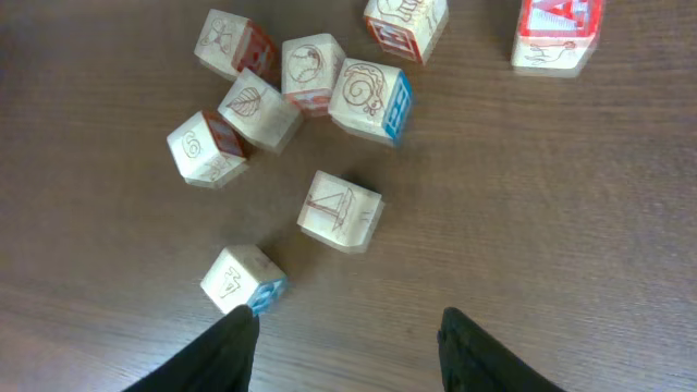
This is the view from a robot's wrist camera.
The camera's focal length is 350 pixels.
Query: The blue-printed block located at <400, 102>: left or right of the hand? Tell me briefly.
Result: Should be right.
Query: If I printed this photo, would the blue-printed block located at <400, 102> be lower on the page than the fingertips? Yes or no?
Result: No.
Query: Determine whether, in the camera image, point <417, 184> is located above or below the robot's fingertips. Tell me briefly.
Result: Point <417, 184> appears above the robot's fingertips in the camera image.
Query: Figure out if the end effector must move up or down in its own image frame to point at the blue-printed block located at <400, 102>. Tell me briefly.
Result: In the picture, up.
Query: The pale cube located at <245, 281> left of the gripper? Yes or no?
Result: yes
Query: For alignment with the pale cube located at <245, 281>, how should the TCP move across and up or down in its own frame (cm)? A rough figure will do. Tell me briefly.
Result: It's 5 cm to the left and 5 cm down.
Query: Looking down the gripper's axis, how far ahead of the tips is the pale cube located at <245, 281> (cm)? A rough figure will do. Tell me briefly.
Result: About 8 cm, forward only.
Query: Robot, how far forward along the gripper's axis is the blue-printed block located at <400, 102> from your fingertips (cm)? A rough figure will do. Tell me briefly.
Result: The blue-printed block located at <400, 102>: 12 cm.
